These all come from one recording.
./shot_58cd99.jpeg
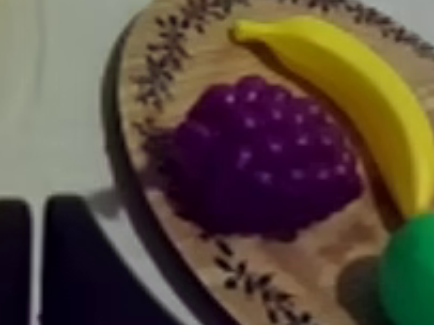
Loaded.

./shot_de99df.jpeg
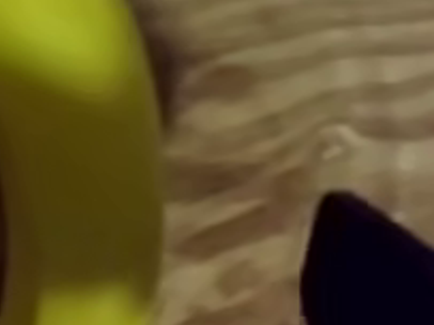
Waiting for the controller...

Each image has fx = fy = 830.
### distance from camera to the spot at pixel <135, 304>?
It's 16.3 cm away.

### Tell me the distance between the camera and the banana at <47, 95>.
About 14.0 cm from the camera.

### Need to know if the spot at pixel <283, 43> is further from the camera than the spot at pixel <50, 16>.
Yes

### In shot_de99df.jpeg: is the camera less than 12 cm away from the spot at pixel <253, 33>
No

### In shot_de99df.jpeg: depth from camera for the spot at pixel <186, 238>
Estimated at 21.1 cm.

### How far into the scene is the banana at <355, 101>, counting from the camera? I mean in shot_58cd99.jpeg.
I'd estimate 49.2 cm.

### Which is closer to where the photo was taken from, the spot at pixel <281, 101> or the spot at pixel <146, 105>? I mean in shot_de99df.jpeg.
Should be the spot at pixel <146, 105>.

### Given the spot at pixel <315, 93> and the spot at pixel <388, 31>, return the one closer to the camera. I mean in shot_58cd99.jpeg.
The spot at pixel <315, 93> is the nearer one.

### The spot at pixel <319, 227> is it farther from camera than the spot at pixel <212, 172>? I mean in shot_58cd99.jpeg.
Yes

